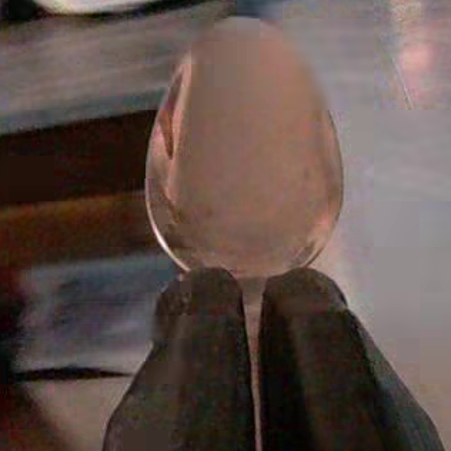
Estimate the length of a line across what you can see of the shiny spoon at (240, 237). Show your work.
Real span ≈ 3.9 cm
Opposite edges: (148, 209), (312, 259)
Span in the image = √((312 - 148)² + (259 - 209)²) = 171 px
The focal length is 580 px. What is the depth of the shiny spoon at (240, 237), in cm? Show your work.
Depth = focal length × real span / span in the image = 580 × 3.9 / 171 = 13.2 cm
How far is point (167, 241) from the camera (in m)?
0.13
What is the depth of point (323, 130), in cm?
12.9
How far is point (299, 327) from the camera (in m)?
0.07
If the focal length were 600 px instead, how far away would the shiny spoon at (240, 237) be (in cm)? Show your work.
Depth = focal length × real span / span in the image = 600 × 3.9 / 171 = 13.7 cm
